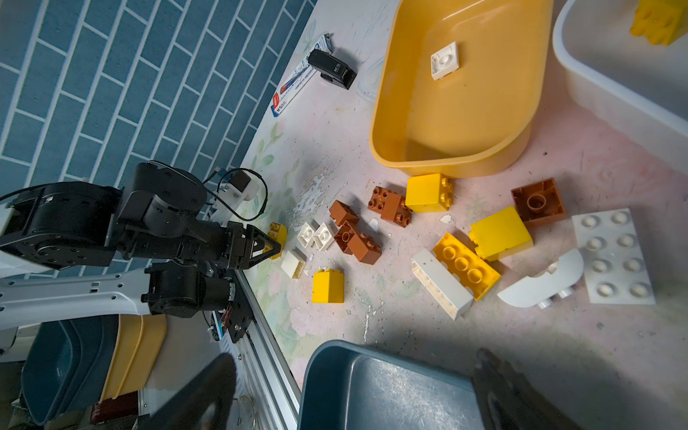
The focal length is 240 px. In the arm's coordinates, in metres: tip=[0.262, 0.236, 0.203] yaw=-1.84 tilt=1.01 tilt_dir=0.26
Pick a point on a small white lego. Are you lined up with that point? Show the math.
Small white lego: at (445, 58)
Where the gripper would land, going straight down: (468, 336)
Error right in the picture: about 0.028 m (measured in the arm's xy plane; from this camera angle, the point appears left of the landing spot)
Error up in the picture: about 0.306 m
Picture right, in the arm's axes = (cos(yaw), sin(yaw)) = (cos(-1.84), sin(-1.84)) = (-0.266, -0.964)
Picture up, in the arm's axes = (-sin(yaw), cos(yaw)) = (0.964, -0.266)
Move = error right * picture right + error up * picture up = 0.028 * (-0.266, -0.964) + 0.306 * (0.964, -0.266) = (0.288, -0.108) m
Goal = tip + move = (0.262, 0.236) + (0.288, -0.108) = (0.550, 0.128) m
Distance to move = sqrt(0.288^2 + (-0.108)^2) = 0.308 m
Lined up (within 0.02 m)? 0.308 >= 0.02, so no
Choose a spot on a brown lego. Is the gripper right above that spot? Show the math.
Brown lego: at (538, 205)
Where the gripper would land, going straight down: (468, 336)
Error right in the picture: about 0.078 m
Error up in the picture: about 0.104 m
Picture right, in the arm's axes = (cos(yaw), sin(yaw)) = (cos(-1.84), sin(-1.84)) = (-0.266, -0.964)
Picture up, in the arm's axes = (-sin(yaw), cos(yaw)) = (0.964, -0.266)
Move = error right * picture right + error up * picture up = 0.078 * (-0.266, -0.964) + 0.104 * (0.964, -0.266) = (0.080, -0.103) m
Goal = tip + move = (0.262, 0.236) + (0.080, -0.103) = (0.342, 0.133) m
Distance to move = sqrt(0.080^2 + (-0.103)^2) = 0.130 m
Lined up (within 0.02 m)? 0.130 >= 0.02, so no
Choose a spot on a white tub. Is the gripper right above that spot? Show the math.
White tub: at (627, 76)
Where the gripper would land, going straight down: (468, 336)
Error right in the picture: about 0.158 m
Error up in the picture: about 0.194 m
Picture right, in the arm's axes = (cos(yaw), sin(yaw)) = (cos(-1.84), sin(-1.84)) = (-0.266, -0.964)
Picture up, in the arm's axes = (-sin(yaw), cos(yaw)) = (0.964, -0.266)
Move = error right * picture right + error up * picture up = 0.158 * (-0.266, -0.964) + 0.194 * (0.964, -0.266) = (0.145, -0.204) m
Goal = tip + move = (0.262, 0.236) + (0.145, -0.204) = (0.407, 0.032) m
Distance to move = sqrt(0.145^2 + (-0.204)^2) = 0.250 m
Lined up (within 0.02 m)? 0.250 >= 0.02, so no
